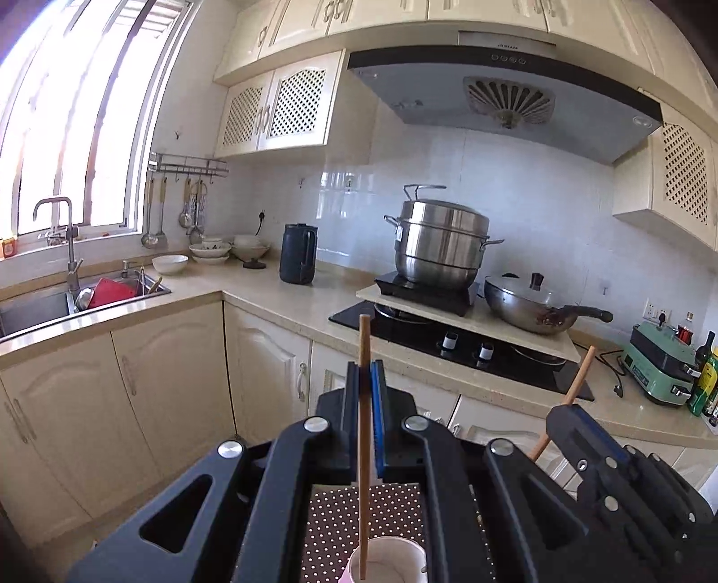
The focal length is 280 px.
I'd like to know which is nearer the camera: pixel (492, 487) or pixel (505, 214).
pixel (492, 487)
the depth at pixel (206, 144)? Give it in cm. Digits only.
109.5
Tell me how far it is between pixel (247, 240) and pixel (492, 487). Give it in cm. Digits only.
146.9
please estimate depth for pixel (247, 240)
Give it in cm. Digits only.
133.1
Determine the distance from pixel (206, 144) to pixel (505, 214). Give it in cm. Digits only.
144.7
